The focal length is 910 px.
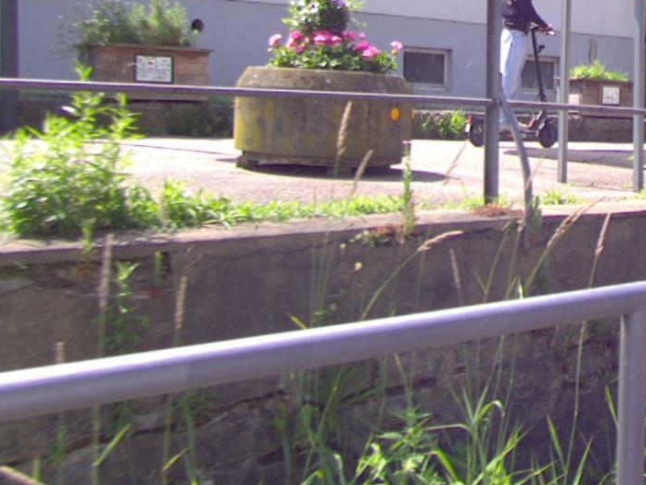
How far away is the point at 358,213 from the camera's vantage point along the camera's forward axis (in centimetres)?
325

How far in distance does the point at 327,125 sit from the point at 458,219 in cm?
176

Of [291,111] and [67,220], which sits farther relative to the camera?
[291,111]

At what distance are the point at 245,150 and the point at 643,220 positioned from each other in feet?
7.97

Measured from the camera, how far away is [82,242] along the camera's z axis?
8.93 ft

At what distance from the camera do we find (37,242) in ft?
8.65

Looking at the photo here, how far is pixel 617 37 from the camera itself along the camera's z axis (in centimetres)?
1721

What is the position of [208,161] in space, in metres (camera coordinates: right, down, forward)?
(-0.63, -0.46, 5.47)

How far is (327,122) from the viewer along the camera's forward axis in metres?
4.86

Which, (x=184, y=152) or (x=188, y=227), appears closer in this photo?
(x=188, y=227)

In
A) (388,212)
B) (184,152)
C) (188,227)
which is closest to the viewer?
(188,227)

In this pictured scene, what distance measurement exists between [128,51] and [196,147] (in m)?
2.39

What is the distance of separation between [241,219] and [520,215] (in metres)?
1.01

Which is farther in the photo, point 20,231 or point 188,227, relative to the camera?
point 188,227

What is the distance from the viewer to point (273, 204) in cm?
324

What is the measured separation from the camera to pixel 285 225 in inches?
117

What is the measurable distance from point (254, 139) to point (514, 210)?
81.2 inches

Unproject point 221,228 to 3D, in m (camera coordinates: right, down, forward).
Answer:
(-0.29, -0.05, 2.90)

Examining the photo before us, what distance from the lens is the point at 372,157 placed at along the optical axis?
4998mm

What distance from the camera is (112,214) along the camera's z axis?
3007 mm

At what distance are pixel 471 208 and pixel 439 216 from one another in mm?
202

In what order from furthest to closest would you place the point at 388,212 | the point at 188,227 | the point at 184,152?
1. the point at 184,152
2. the point at 388,212
3. the point at 188,227

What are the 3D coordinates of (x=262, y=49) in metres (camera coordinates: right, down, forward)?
(-0.89, -2.83, 14.23)
